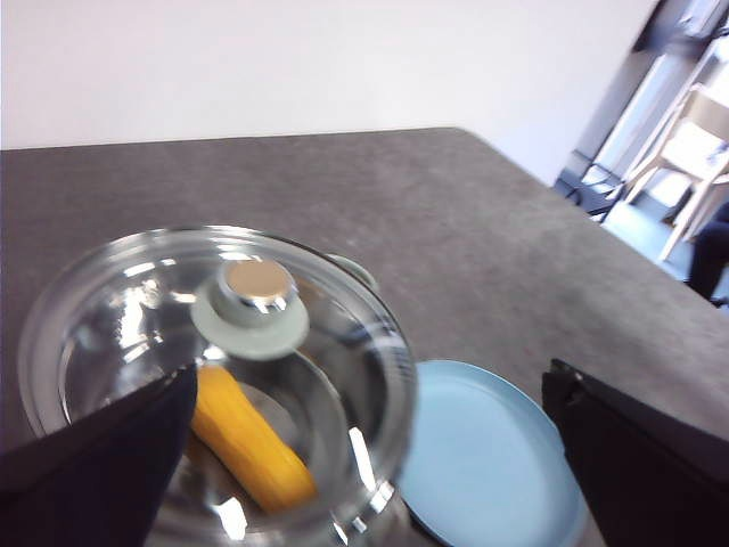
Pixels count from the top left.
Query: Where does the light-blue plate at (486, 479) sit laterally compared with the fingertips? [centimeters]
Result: 10.4 cm to the right
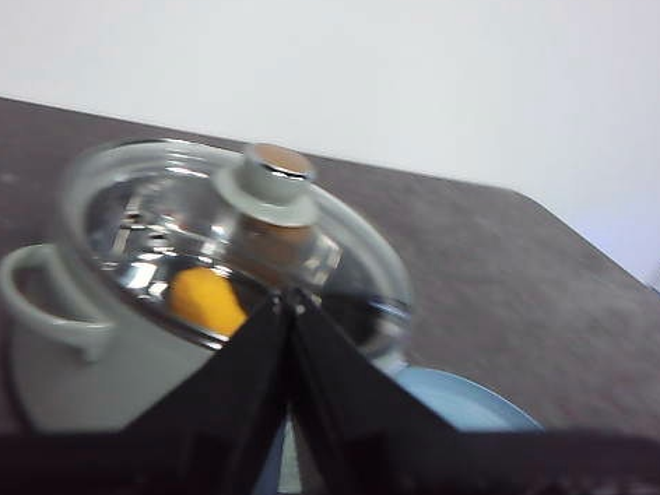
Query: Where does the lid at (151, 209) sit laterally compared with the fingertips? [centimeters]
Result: 10.2 cm to the left
